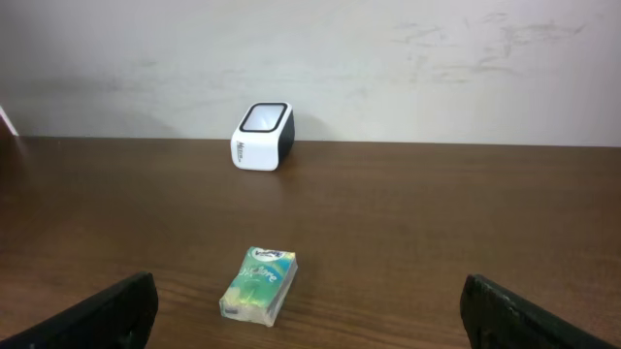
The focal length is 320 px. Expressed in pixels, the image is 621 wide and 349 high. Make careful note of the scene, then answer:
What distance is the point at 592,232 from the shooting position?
35.2cm

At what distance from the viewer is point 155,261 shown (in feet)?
1.229

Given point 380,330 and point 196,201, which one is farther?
point 196,201

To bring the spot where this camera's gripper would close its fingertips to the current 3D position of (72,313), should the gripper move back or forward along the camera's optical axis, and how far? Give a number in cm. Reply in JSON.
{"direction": "back", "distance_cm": 2.9}

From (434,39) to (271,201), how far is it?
0.371 m

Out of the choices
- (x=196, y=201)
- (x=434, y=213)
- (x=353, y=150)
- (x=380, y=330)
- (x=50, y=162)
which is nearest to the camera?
(x=380, y=330)

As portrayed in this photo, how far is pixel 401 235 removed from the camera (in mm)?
377

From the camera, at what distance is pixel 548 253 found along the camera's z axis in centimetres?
32.8

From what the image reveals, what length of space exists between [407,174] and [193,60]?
1.580 ft

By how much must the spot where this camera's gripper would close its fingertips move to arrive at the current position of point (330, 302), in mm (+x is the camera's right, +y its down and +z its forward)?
(22, 89, 205)

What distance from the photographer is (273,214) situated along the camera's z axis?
0.438 metres

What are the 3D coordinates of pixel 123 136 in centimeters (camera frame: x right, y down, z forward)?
(-47.0, -9.5, 79.9)

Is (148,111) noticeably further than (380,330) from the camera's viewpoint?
Yes

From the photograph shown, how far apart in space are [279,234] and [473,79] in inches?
16.19

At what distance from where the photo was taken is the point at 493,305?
0.079m

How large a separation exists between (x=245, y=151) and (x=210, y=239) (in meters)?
0.193

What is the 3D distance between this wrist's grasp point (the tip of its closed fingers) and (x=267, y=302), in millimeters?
201

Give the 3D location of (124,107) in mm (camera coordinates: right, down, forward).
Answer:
(-441, -160, 754)

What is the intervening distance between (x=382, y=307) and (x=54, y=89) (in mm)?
924

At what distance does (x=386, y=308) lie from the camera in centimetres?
28.8

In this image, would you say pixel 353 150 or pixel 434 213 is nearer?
pixel 434 213

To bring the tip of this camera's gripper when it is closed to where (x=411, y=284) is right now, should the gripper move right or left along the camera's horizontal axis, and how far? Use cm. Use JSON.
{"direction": "right", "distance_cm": 10.3}

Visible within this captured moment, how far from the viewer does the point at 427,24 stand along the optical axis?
50.3cm

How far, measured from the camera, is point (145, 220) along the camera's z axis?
1.488 ft

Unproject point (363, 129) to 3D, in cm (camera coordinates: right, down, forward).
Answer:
(11.0, -8.7, 62.2)

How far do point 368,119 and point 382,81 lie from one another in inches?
3.02

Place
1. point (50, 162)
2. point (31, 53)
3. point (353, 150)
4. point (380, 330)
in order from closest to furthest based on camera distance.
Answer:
point (380, 330)
point (353, 150)
point (50, 162)
point (31, 53)
